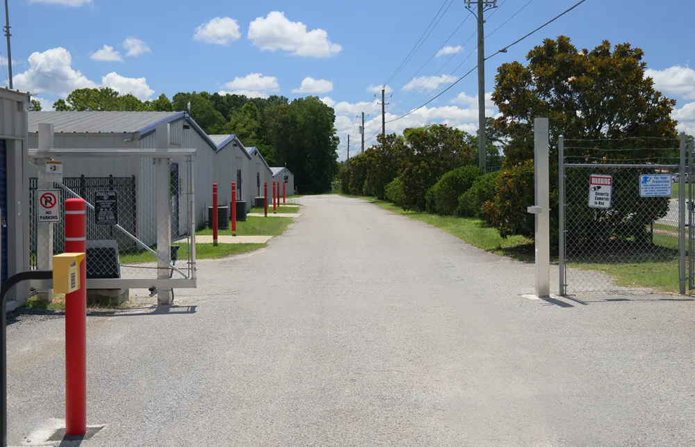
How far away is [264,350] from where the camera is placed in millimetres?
6891

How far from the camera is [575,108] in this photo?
15859 mm

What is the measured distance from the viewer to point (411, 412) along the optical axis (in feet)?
16.4

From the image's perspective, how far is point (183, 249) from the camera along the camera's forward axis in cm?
1666

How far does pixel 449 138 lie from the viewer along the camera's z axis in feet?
120

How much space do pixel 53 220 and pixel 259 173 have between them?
41.4 m

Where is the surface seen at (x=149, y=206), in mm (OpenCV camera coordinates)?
(-4974, -436, 17234)

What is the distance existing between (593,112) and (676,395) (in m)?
11.6

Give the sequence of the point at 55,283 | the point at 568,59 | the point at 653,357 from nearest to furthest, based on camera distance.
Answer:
the point at 55,283 → the point at 653,357 → the point at 568,59

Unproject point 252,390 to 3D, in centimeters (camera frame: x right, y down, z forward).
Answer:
(-76, 134, 554)

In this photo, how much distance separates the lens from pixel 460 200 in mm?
28422

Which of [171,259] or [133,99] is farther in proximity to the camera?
[133,99]

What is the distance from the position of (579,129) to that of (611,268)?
4.11 metres

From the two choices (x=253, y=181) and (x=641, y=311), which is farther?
(x=253, y=181)

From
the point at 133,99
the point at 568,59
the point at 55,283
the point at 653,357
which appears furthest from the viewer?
the point at 133,99

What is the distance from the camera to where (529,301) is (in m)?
9.53

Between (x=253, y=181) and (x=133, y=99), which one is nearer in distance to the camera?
(x=253, y=181)

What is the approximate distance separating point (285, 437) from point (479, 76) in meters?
25.1

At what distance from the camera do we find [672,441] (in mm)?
4406

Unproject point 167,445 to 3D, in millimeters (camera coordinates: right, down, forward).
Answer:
(-1150, 1420, 4402)

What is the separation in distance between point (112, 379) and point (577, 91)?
1301cm

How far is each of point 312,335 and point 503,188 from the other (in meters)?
9.01

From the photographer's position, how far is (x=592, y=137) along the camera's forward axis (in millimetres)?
15594
